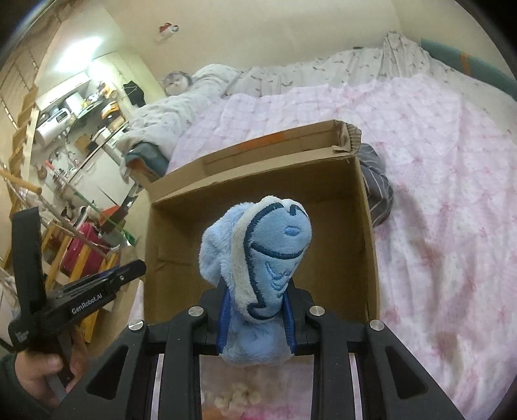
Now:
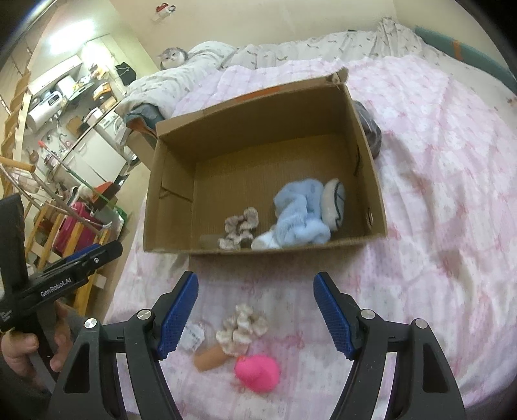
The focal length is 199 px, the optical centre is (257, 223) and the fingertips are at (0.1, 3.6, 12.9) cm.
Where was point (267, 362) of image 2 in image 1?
out of view
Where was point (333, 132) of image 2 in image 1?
[341, 198]
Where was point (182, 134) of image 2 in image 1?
[177, 203]
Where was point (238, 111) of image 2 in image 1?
[236, 183]
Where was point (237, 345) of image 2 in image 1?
[233, 412]
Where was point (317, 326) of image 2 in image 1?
[305, 404]
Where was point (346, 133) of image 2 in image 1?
[353, 203]
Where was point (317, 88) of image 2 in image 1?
[324, 161]
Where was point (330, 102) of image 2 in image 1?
[338, 172]
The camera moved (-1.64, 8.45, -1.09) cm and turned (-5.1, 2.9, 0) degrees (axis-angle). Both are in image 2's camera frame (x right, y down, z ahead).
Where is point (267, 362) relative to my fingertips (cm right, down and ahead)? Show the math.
Match in image 1: out of view, so can't triangulate
Estimated depth ≈ 17.7 cm
Right of the camera ≈ 1.1 cm
Down from the camera ≈ 15.0 cm
Offset = (right, down, depth) - fingertips = (1.1, 15.0, 17.7) - (0.1, 3.6, 12.9) = (1.0, 11.4, 4.8) cm
If I closed now, would that point be between the fingertips? no
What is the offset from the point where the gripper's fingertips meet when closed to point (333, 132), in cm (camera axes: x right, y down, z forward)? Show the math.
Match in image 1: (341, 198)
Lens distortion: too large to triangulate
Estimated depth ≈ 27.2 cm
Right of the camera ≈ 11.9 cm
Down from the camera ≈ -14.2 cm
Offset = (right, down, depth) - fingertips = (11.9, -14.2, 27.2) - (0.1, 3.6, 12.9) = (11.8, -17.8, 14.3) cm
If I closed now, would that point be between the fingertips? no
